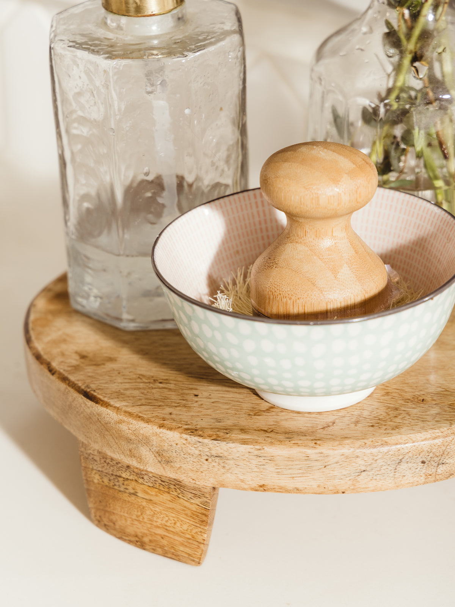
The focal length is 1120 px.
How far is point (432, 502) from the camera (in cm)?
52.9
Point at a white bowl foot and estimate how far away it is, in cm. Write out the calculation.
Pixel: (315, 400)
Edges: (261, 397), (371, 392)
Span in pixels = sqrt((371 - 261)^2 + (397 - 392)^2) = 110 px
Physical span: about 4.5 cm
Distance from the camera = focal length * physical span / span in pixels = 1120 * 4.5 / 110 = 45.8 cm
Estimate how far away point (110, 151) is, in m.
0.511
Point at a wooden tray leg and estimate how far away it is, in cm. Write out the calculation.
Pixel: (148, 507)
Edges: (82, 473), (209, 540)
Span in pixels = sqrt((209 - 82)^2 + (540 - 473)^2) = 144 px
Physical span: about 6.3 cm
Distance from the camera = focal length * physical span / span in pixels = 1120 * 6.3 / 144 = 49.0 cm
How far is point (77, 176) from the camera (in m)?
0.533
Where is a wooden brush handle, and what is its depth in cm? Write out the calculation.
Pixel: (318, 236)
Edges: (317, 317), (320, 141)
Span in pixels = sqrt((320 - 317)^2 + (317 - 141)^2) = 176 px
Physical span: about 7.0 cm
Distance from the camera = focal length * physical span / span in pixels = 1120 * 7.0 / 176 = 44.5 cm
